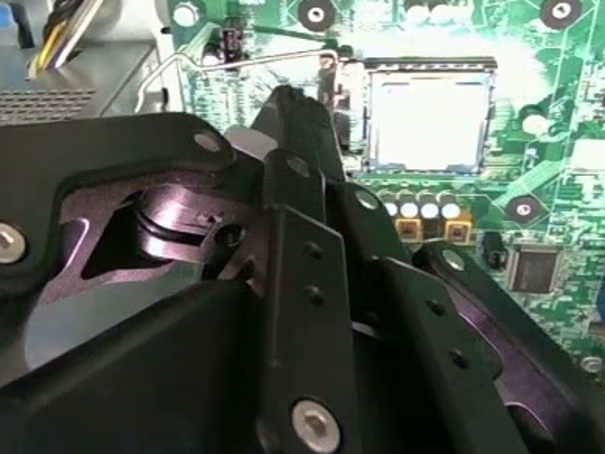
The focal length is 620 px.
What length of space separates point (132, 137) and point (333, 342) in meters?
0.048

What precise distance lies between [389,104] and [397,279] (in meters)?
0.119

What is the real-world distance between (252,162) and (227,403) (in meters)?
0.064

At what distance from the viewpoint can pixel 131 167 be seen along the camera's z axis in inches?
3.69

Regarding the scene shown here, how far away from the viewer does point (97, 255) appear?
104 mm

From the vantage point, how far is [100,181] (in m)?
0.088

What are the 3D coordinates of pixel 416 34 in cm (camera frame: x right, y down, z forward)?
(3.7, -6.3, 19.9)

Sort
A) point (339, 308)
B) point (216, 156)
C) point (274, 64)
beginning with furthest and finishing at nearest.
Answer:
point (274, 64) > point (216, 156) > point (339, 308)

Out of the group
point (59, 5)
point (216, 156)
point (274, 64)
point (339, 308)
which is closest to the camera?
point (339, 308)

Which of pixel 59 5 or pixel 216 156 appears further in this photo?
pixel 59 5

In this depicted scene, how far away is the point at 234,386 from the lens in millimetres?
74

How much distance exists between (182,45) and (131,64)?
1.9 cm

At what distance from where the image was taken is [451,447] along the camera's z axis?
0.075m

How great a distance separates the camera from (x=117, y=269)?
0.341ft

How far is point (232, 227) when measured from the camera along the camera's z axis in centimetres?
11.6

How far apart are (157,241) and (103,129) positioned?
0.024 meters

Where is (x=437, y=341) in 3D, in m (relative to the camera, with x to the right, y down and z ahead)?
(0.019, 0.016, 0.090)

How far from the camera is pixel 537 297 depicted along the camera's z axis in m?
0.262

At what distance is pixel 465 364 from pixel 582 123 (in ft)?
0.502

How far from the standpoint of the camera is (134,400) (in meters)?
0.066

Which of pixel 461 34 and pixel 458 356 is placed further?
pixel 461 34

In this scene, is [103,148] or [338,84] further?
[338,84]

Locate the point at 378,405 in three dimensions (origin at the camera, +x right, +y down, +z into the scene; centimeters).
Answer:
(1.0, 2.3, 8.5)
